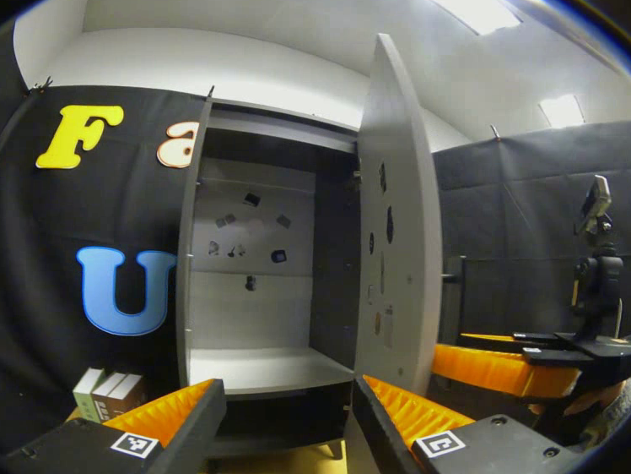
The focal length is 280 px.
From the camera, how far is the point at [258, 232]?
77.1 cm

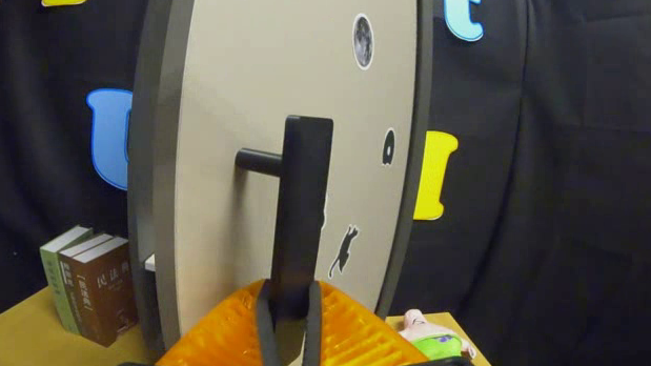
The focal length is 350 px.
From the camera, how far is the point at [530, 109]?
73.3 cm

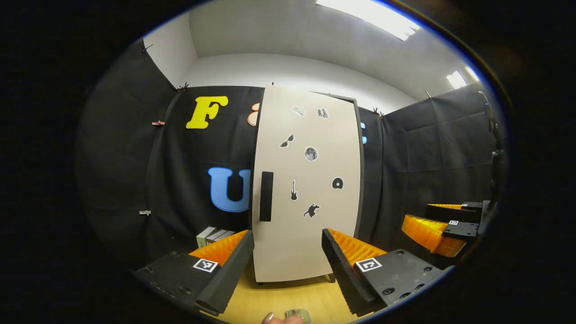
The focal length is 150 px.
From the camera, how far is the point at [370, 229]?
100.3 cm

